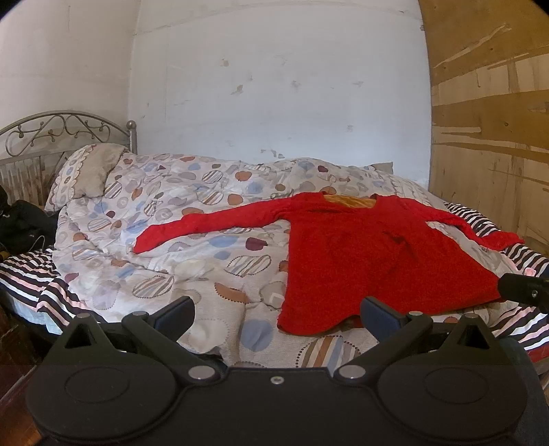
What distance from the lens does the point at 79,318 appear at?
7.4 centimetres

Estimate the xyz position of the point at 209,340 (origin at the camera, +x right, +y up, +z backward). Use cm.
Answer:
(-8.6, -12.9, -29.3)

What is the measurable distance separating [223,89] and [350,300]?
178.0 centimetres

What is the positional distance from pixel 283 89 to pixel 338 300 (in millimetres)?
1645

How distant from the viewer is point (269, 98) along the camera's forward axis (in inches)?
62.59

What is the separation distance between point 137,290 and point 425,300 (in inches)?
17.75

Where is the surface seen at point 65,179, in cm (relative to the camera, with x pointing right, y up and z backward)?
(-88.6, 23.8, -77.3)

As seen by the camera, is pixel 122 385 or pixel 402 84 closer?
pixel 122 385

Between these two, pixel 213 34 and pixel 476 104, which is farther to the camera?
pixel 213 34

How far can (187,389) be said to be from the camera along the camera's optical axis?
0.170 ft

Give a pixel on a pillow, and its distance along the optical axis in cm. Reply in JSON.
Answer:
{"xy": [86, 175], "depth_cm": 78.8}

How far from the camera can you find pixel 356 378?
0.06 metres

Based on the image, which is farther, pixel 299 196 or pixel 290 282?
pixel 299 196

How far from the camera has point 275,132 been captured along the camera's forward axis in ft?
5.48

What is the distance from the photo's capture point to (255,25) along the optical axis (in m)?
1.39

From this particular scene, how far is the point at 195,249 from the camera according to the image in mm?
508

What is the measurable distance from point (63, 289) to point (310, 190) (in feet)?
2.53

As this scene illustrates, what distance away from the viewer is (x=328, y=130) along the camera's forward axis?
1615mm
